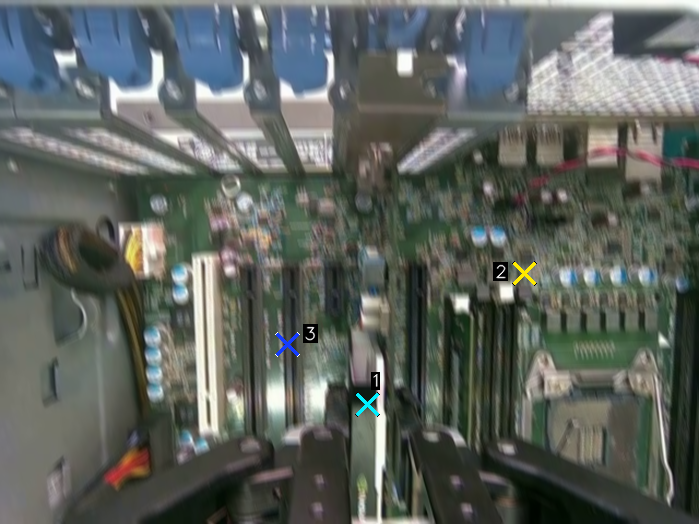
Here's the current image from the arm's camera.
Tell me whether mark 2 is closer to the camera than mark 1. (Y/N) N
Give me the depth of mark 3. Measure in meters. Around 0.217 metres
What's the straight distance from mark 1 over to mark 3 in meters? Around 0.098 metres
